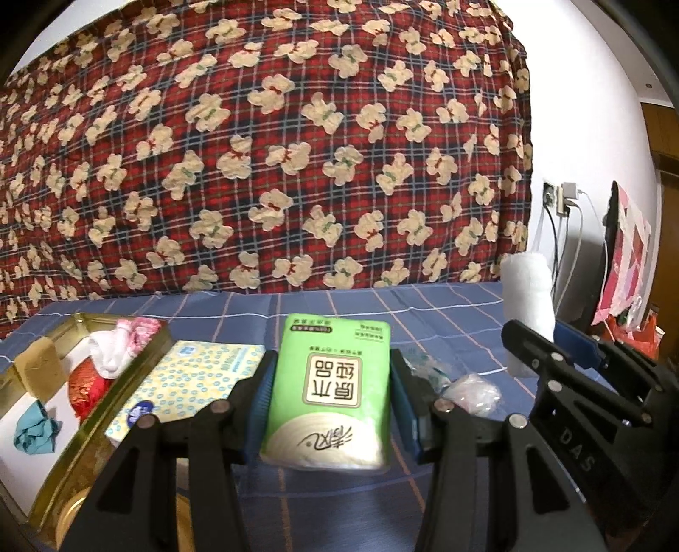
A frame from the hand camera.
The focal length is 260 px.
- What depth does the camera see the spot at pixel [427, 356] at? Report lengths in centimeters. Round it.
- 30 cm
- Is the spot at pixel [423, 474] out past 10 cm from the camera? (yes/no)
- yes
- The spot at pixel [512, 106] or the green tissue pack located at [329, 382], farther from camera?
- the spot at pixel [512, 106]
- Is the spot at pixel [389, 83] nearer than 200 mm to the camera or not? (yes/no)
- no
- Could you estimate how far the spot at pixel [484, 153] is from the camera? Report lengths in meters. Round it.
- 0.46 m
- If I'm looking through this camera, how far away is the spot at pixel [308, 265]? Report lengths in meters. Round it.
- 0.49 m
